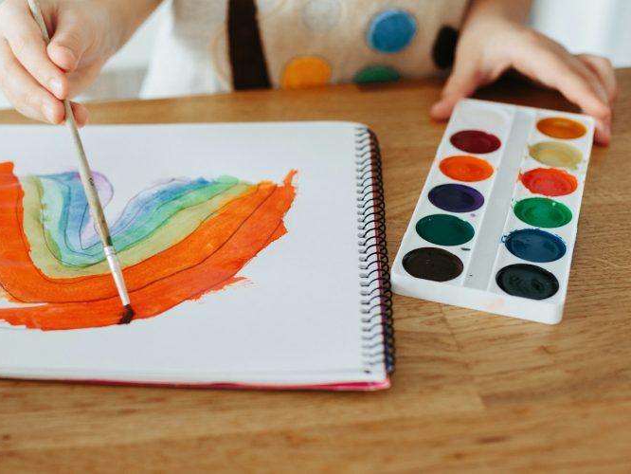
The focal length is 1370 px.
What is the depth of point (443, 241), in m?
0.679
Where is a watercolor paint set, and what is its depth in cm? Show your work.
Location: (499, 211)
Endpoints: (460, 306), (541, 110)
Size in the image = √((541 - 460)² + (306 - 110)²) = 212 px
True size ≈ 10.8 cm
Depth = focal length · true size / size in the image = 1370 · 10.8 / 212 = 69.8 cm
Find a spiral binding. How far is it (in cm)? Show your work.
Location: (373, 254)
Endpoints: (362, 126), (388, 373)
Size in the image = √((388 - 362)² + (373 - 126)²) = 248 px
True size ≈ 12.0 cm
Depth = focal length · true size / size in the image = 1370 · 12.0 / 248 = 66.3 cm
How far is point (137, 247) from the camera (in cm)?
68.7
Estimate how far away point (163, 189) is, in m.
0.731
